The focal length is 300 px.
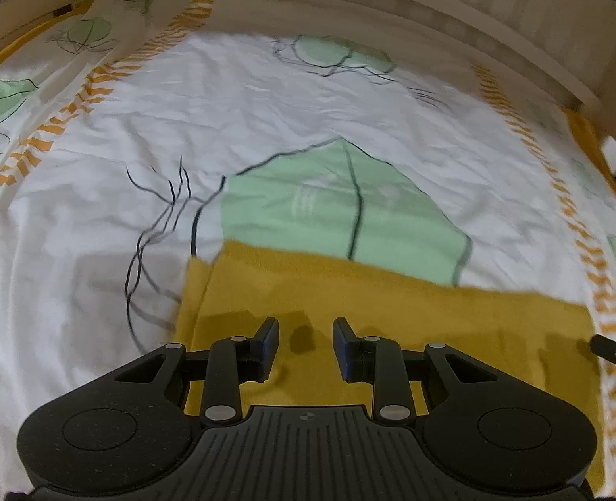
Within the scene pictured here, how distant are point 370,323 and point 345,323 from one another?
7.5cm

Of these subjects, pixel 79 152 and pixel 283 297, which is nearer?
pixel 283 297

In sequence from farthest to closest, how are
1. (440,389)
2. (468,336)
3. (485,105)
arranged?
(485,105) > (468,336) > (440,389)

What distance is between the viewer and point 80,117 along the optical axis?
0.981 ft

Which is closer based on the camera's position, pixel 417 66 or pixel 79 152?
pixel 79 152

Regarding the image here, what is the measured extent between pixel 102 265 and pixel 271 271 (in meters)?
0.14

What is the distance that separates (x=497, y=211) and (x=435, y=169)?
94 mm

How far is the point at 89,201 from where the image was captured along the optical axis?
0.23m

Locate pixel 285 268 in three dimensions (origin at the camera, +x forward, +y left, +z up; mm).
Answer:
(217, 16, -13)

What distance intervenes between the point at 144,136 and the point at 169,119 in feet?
0.14

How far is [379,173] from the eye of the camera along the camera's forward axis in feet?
1.03

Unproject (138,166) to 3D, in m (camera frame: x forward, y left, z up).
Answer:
(0.264, 0.177, 0.089)

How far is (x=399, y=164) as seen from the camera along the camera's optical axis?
12.97 inches

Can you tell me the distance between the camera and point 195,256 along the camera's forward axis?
0.712 ft

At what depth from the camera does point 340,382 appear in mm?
174

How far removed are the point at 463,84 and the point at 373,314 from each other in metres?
0.71

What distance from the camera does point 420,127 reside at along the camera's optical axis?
38.6 cm

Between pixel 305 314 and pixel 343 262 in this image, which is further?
pixel 343 262

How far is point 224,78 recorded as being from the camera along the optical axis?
0.40 m

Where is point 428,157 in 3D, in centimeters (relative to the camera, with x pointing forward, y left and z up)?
(34.5, -15.4, 12.0)

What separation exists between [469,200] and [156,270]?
33.0cm

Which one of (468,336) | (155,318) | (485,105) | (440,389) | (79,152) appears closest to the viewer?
(440,389)

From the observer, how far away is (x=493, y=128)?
0.46 meters
